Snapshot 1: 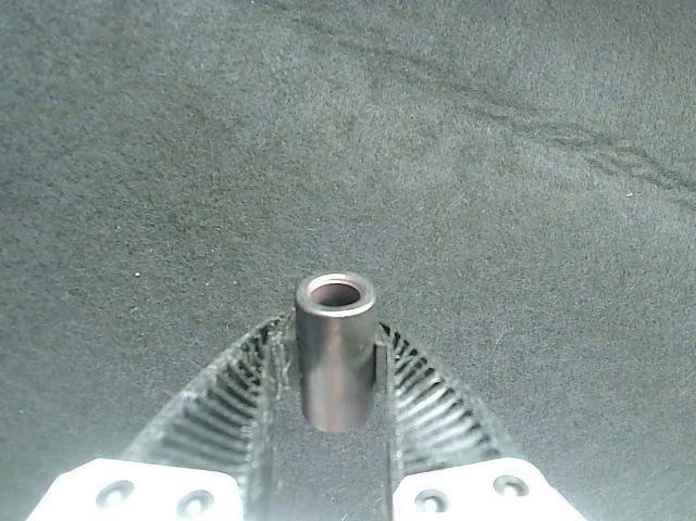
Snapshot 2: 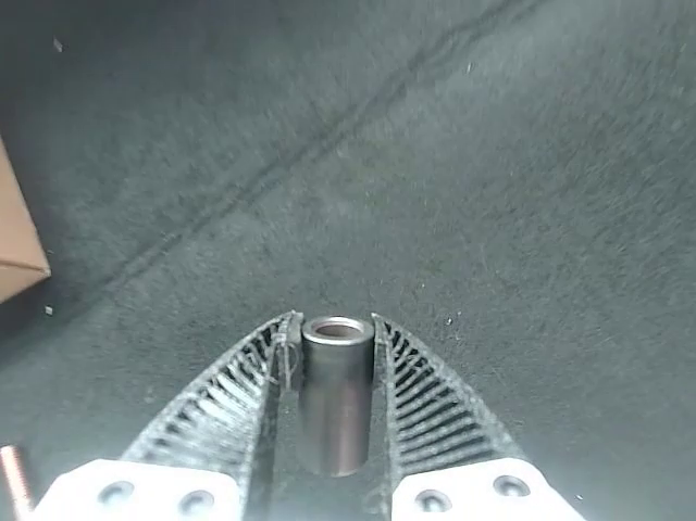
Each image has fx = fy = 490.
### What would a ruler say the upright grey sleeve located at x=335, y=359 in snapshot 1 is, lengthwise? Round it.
4 centimetres.

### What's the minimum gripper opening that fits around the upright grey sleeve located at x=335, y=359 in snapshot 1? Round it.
2 centimetres.

